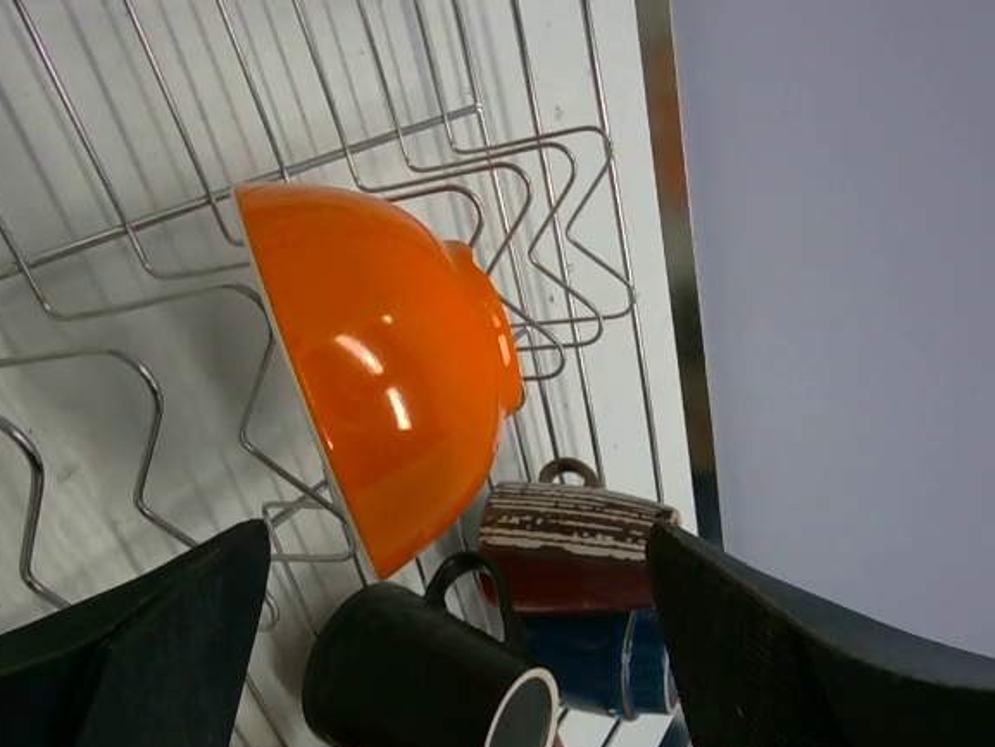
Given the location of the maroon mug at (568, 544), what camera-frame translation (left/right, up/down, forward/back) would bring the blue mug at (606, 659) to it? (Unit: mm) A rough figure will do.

left by 23 mm, up by 61 mm and back by 24 mm

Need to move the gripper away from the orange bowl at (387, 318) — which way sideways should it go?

right

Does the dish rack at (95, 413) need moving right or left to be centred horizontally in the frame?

right

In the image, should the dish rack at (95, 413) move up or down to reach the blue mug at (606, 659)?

down

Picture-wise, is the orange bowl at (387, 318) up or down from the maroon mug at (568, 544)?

up

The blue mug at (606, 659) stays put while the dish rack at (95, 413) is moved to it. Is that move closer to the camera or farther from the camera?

farther

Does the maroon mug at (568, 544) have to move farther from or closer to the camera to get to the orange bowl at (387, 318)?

closer

